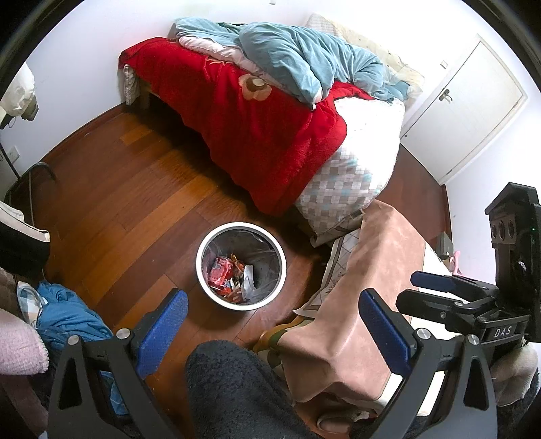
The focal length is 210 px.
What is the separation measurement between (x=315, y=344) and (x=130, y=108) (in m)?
1.677

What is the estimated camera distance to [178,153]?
3.237 ft

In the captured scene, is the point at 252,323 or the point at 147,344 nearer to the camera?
the point at 147,344

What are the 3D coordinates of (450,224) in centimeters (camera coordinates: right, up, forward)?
(188.4, 4.8, 160.3)

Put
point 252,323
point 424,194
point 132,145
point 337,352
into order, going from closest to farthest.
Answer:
point 337,352, point 252,323, point 132,145, point 424,194

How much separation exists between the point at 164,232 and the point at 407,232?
0.927 metres

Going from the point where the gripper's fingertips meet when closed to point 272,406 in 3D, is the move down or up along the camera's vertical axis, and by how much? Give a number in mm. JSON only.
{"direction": "down", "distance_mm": 257}

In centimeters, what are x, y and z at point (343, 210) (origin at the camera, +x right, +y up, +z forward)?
(24.6, 6.5, 68.6)

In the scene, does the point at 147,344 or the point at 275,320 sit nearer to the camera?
the point at 147,344

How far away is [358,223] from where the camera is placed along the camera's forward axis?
731 millimetres

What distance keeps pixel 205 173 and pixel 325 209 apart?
62.2 centimetres

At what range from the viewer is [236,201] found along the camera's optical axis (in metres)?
0.966

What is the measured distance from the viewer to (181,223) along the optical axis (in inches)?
32.77

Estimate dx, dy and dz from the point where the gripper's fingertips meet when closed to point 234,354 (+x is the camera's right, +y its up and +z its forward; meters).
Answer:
(-0.065, -0.178, 0.173)

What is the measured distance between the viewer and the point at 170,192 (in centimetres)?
87.8

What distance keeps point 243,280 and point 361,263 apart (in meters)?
0.411

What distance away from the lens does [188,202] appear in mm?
886

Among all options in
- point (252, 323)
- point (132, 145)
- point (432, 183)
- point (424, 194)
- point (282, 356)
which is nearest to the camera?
point (282, 356)

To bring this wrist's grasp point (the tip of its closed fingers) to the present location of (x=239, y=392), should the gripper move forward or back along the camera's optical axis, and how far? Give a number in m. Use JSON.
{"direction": "forward", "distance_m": 0.117}

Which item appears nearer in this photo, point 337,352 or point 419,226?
point 337,352

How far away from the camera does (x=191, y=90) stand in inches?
27.99

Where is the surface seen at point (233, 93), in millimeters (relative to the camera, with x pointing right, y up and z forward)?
(-142, 500, 639)

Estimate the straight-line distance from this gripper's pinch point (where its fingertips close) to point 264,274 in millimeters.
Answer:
573

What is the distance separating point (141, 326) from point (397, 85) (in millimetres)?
2551

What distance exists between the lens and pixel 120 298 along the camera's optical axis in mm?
608

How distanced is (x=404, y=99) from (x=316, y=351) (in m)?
2.432

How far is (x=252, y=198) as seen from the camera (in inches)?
39.48
